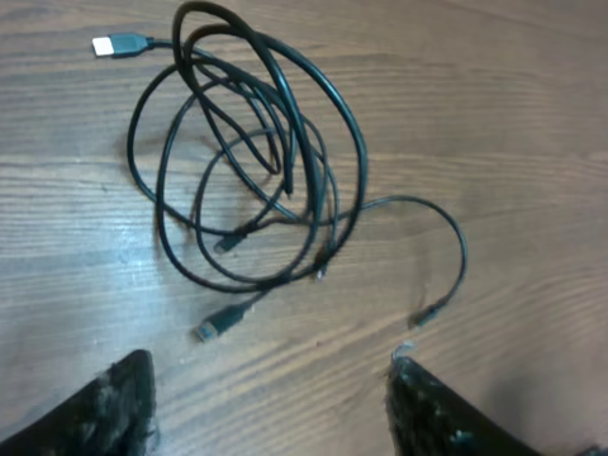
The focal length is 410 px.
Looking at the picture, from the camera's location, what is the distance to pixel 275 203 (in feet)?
1.184

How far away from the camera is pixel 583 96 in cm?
66.7

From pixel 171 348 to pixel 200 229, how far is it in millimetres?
94

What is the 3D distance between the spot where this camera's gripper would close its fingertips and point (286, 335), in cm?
26.1

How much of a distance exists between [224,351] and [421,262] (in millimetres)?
226

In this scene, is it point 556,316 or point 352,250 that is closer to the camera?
point 352,250

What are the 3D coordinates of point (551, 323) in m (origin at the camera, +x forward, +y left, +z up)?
(0.523, -0.303, -0.118)

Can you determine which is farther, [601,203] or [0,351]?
[601,203]

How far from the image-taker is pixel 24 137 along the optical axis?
0.915 ft

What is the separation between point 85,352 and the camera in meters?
0.273

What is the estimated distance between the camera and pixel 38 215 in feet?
0.900

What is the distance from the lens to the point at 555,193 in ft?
1.902

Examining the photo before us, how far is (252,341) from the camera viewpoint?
334mm

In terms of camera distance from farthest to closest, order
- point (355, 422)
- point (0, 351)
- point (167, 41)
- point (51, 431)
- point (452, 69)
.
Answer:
point (452, 69) > point (355, 422) > point (167, 41) > point (0, 351) > point (51, 431)

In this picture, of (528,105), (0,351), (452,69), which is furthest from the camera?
(528,105)

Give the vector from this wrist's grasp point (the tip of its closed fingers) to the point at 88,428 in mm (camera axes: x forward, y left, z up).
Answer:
(-33, 26, 3)

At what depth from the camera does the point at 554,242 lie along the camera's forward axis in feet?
1.825

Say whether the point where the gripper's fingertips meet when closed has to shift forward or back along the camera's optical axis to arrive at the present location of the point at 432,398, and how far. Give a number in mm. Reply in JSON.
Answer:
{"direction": "back", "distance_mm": 20}

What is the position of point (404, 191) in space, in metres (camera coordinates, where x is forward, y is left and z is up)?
(0.446, -0.106, 0.038)

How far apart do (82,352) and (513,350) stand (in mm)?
446

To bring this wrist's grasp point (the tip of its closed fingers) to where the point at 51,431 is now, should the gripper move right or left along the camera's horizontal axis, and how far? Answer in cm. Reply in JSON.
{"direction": "left", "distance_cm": 2.9}

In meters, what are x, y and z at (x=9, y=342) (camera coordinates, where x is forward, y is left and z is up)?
(0.253, 0.192, -0.075)

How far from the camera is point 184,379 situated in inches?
11.89

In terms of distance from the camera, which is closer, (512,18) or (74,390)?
(74,390)

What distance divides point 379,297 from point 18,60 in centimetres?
35.9

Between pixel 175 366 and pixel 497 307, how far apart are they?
14.31 inches

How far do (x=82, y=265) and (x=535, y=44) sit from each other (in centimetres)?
67.7
